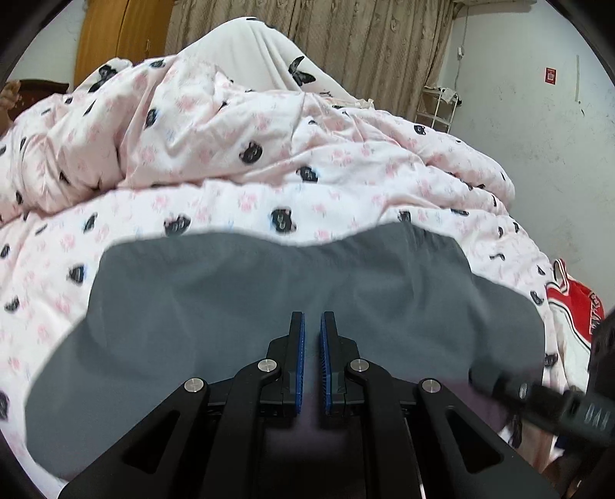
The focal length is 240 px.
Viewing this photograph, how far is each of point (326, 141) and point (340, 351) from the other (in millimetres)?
323

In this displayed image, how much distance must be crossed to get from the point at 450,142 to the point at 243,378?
1.820 feet

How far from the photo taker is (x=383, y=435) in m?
0.05

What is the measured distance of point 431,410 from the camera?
0.177 feet

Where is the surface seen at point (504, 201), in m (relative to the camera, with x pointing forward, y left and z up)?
(0.481, -0.555, 0.164)

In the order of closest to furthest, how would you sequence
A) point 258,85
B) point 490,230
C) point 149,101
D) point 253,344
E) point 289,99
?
point 253,344 → point 149,101 → point 289,99 → point 490,230 → point 258,85

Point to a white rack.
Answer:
(437, 107)

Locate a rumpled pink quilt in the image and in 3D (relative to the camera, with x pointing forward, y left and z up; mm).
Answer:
(269, 153), at (297, 54, 144)

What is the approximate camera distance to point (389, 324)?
0.14 m

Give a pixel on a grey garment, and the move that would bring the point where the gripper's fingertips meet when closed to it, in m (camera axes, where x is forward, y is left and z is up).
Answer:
(231, 291), offset (0.013, 0.049, 0.014)

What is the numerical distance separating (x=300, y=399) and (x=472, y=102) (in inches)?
82.88

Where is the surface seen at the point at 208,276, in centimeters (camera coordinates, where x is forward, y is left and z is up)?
(14.5, 6.6, -1.1)

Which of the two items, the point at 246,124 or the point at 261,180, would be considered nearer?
the point at 246,124

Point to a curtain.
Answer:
(346, 46)

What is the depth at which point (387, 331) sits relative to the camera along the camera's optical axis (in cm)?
13.5

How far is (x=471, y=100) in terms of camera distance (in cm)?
118.2

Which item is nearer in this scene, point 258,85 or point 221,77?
point 221,77

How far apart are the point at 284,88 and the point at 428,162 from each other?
47.9 cm

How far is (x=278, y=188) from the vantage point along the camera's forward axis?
29.0 cm

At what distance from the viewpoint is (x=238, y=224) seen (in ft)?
0.81

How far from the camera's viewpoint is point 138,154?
239mm
